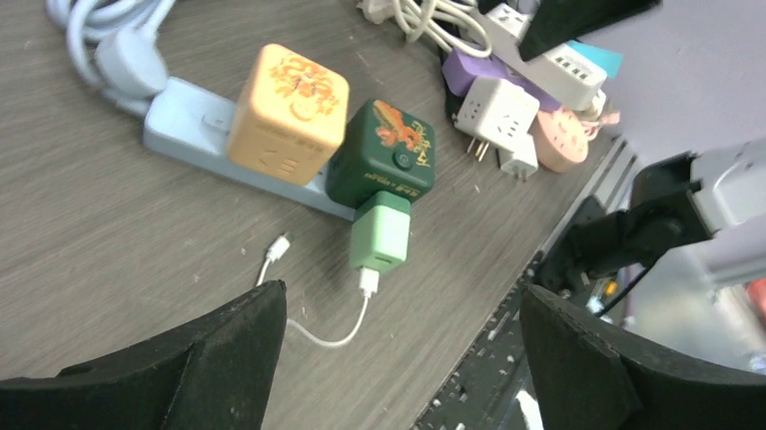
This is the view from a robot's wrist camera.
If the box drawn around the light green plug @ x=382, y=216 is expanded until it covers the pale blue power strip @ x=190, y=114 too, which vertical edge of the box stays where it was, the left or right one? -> Right.
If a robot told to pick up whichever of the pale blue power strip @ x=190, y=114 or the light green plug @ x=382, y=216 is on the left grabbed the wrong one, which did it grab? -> The light green plug.
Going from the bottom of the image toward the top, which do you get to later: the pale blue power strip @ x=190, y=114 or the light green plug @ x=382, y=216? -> The pale blue power strip.
